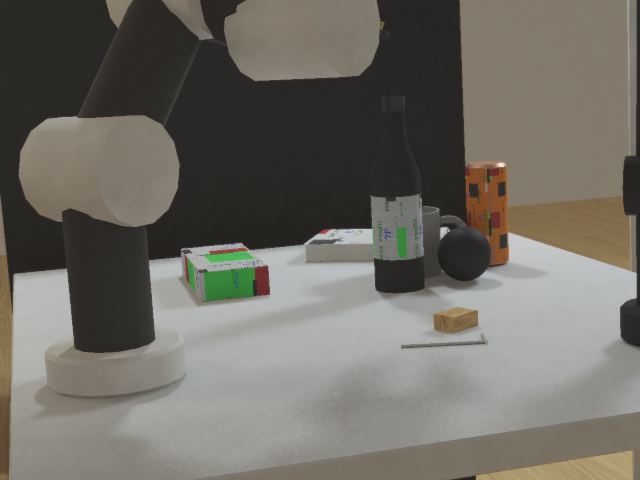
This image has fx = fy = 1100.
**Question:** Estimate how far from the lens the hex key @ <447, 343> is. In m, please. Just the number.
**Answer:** 1.06

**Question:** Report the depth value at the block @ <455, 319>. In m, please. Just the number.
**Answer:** 1.10

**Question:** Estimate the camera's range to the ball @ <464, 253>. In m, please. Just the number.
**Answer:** 1.32

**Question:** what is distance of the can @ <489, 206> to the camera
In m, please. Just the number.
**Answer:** 1.41

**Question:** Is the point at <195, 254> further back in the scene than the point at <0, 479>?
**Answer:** no

